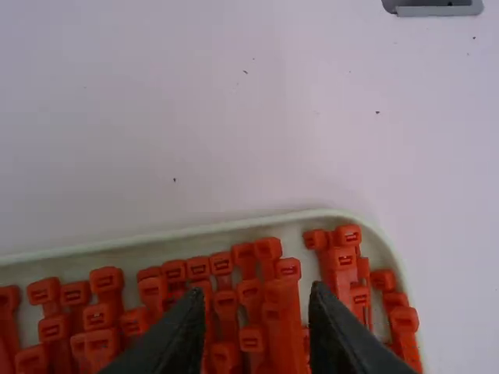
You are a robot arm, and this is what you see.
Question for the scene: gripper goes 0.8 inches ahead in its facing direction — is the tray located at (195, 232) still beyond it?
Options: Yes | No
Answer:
Yes
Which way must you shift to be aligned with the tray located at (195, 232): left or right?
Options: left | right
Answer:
left
